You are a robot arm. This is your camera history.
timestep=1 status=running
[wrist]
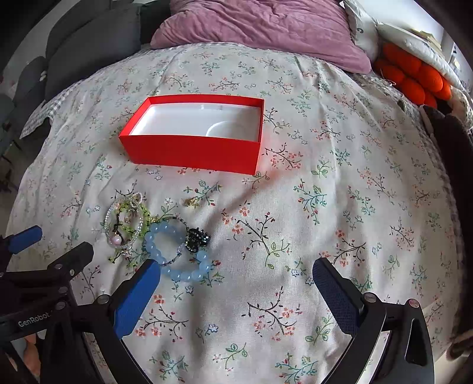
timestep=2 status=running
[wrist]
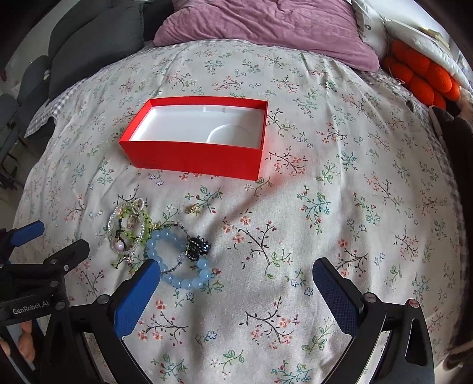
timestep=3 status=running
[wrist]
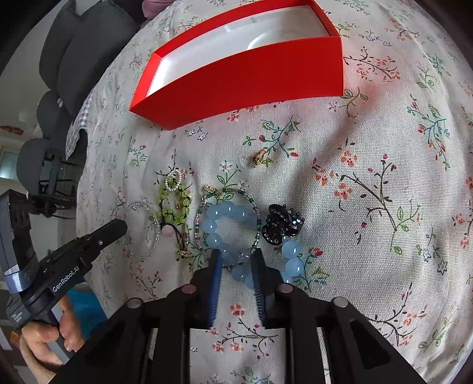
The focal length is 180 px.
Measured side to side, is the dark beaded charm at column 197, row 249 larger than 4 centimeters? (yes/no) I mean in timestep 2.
no

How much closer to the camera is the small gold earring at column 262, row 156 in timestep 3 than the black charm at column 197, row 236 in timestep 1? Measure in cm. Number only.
6.1

